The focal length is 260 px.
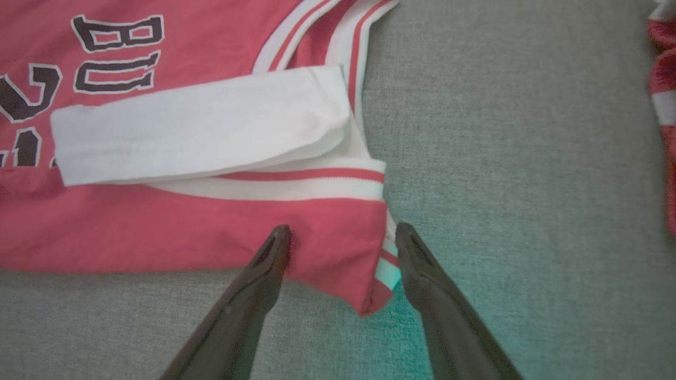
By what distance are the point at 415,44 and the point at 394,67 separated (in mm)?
19

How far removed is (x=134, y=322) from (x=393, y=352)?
0.12m

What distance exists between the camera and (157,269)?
121 mm

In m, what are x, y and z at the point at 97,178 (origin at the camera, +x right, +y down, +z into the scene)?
(-0.105, -0.014, 0.110)

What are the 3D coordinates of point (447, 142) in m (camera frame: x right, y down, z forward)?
(0.052, -0.033, 0.125)

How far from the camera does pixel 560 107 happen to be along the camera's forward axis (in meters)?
0.12

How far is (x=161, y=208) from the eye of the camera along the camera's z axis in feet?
0.39

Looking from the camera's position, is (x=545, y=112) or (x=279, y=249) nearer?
(x=279, y=249)

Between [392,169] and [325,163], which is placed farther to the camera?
[392,169]

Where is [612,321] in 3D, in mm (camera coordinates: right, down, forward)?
(117, 47, 105)

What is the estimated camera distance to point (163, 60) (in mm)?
146

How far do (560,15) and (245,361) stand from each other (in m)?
0.22

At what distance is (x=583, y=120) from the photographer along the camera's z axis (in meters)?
0.12

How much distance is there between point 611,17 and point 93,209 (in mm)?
292

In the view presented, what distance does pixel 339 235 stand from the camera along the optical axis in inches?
3.74

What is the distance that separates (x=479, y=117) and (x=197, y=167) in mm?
132

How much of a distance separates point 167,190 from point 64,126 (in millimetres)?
56

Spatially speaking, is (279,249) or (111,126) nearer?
(279,249)

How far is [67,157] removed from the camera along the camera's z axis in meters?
0.11

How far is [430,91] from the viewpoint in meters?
0.13

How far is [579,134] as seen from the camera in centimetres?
12.1
